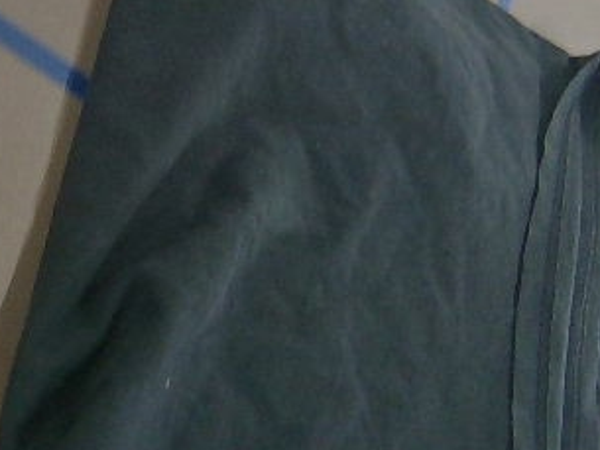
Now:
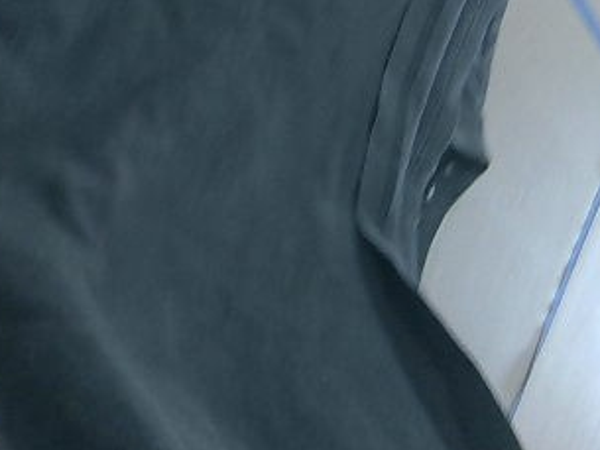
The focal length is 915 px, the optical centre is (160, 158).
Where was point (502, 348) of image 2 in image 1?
out of view
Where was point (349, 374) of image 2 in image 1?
out of view
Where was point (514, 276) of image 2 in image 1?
out of view
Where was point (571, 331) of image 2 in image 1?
out of view
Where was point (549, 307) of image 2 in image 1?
out of view
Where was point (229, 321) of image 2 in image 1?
out of view
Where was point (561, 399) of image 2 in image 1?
out of view
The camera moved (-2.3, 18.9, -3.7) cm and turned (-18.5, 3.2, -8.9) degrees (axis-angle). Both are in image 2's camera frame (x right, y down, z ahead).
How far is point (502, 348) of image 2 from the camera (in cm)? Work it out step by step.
Same point in image 1: out of view, so can't triangulate
Estimated depth ≈ 64.3 cm
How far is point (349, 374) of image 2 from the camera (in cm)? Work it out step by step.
Same point in image 1: out of view, so can't triangulate
Estimated depth ≈ 47.8 cm
